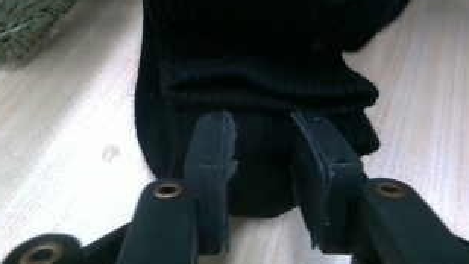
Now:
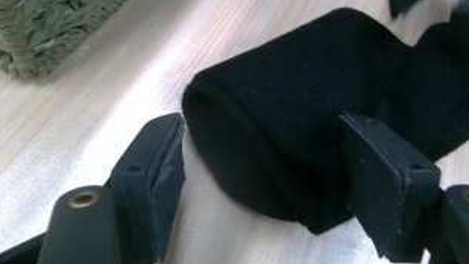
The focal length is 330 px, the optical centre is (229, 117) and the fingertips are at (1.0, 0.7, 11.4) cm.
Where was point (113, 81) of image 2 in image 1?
[83, 60]
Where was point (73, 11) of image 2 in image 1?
out of view
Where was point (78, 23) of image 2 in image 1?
[41, 5]
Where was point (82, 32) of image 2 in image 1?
[48, 15]
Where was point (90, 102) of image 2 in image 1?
[61, 82]
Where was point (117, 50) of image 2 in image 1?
[86, 31]
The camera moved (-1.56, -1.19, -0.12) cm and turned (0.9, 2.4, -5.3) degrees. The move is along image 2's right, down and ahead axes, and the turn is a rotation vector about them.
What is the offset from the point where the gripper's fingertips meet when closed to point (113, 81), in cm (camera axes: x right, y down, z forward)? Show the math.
Match in image 1: (83, 60)
Lens distortion: small
Corrected for the turn = (83, 60) rotated by (-0.9, -2.4, 5.3) degrees = (72, 50)
Disparity in x = 72 - 113 = -41 px
Pixels from centre = 72 - 229 = -157 px
Depth = (focal length · move right - pixels from centre · move ahead) / disparity = (330 · (-1.56) - (-157) · (-0.12)) / (-41) = (-514.8 - 18.84) / (-41) = -533.64 / (-41) = 13.0 cm
Right of the camera = (x - centre x) · depth / focal length = (113 - 229) · 13.0 / 330 = -4.6 cm
Down from the camera = (y - centre y) · depth / focal length = (81 - 117) · 13.0 / 330 = -1.4 cm
From the fingertips = (right, down, depth) - fingertips = (-4.6, -1.4, 13.0) - (1.0, 0.7, 11.4) = (-5.6, -2.1, 1.6) cm
Between the fingers? no
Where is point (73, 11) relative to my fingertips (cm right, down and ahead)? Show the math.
Match in image 1: out of view, so can't triangulate
Depth by eye ≈ 11.9 cm
Right of the camera = (x - centre x) · depth / focal length = (73 - 229) · 11.9 / 330 = -5.6 cm
Down from the camera = (y - centre y) · depth / focal length = (11 - 117) · 11.9 / 330 = -3.8 cm
From the fingertips = (right, down, depth) - fingertips = (-5.6, -3.8, 11.9) - (1.0, 0.7, 11.4) = (-6.6, -4.5, 0.5) cm
Between the fingers? no
